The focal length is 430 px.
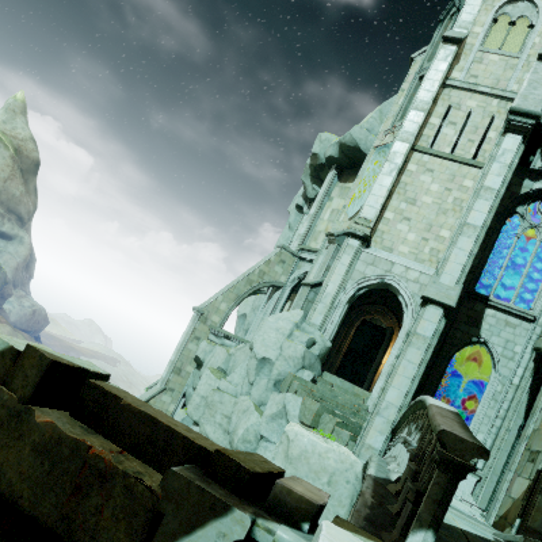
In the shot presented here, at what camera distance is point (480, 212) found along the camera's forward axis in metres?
13.4

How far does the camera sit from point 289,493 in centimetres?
312

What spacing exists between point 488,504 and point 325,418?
673 cm

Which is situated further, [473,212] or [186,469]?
[473,212]

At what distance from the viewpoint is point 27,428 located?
3.47 m

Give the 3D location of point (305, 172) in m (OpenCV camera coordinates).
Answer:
(2.45, -6.79, 32.51)

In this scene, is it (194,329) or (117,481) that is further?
(194,329)

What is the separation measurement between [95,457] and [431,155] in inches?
807

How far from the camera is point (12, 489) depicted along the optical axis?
331cm

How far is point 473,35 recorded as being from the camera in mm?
22347

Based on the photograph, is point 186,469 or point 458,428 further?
point 458,428

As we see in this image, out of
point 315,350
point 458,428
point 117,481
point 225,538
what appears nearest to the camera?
point 225,538

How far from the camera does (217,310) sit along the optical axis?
25282mm

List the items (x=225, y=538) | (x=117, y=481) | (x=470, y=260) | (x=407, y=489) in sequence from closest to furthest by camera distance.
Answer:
(x=225, y=538) → (x=117, y=481) → (x=407, y=489) → (x=470, y=260)

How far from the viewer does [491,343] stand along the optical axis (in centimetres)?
1721

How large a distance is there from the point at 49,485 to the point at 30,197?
67396mm

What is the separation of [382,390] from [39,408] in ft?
33.0

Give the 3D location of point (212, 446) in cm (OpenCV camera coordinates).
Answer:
(-51, 154, 358)

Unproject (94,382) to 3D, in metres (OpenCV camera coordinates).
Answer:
(-1.63, 1.05, 3.86)

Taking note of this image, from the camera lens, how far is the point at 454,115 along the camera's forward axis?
21148 millimetres

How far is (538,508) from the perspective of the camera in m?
10.0

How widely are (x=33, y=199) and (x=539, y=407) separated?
216 ft

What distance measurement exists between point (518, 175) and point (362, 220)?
6653 millimetres
